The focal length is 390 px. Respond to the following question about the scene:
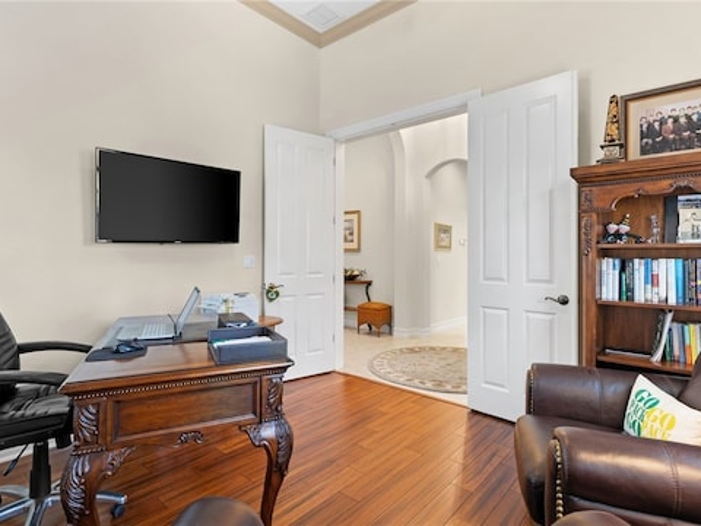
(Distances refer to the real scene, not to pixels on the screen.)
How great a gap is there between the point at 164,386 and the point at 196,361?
0.16m

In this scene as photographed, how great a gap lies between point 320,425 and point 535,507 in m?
1.73

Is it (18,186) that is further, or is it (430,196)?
(430,196)

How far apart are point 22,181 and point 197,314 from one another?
4.47 feet

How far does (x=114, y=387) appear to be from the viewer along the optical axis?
51.1 inches

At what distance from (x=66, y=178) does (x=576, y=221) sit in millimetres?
3378

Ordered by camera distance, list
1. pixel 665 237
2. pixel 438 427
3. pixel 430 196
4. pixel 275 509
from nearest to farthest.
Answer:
pixel 275 509 < pixel 665 237 < pixel 438 427 < pixel 430 196

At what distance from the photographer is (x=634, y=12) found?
2458 mm

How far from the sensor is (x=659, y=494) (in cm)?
102

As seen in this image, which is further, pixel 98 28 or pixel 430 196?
pixel 430 196

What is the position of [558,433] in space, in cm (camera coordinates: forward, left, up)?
(116, -63, -51)

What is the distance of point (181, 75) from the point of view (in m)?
3.23

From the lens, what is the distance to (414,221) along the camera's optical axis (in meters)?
6.05

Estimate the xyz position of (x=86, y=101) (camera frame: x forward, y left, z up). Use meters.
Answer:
(2.73, 1.81, 1.11)

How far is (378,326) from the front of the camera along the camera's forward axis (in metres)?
6.04

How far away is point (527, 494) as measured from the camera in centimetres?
138

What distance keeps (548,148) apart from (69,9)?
11.0 feet

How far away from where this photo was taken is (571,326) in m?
2.53

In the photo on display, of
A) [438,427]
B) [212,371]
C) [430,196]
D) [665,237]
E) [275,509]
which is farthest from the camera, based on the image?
[430,196]

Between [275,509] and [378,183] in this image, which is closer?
[275,509]

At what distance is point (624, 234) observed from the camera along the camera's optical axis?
2.38 meters

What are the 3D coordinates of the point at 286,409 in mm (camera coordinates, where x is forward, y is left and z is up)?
(3146, 504, -1173)

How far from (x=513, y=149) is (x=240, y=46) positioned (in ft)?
8.55
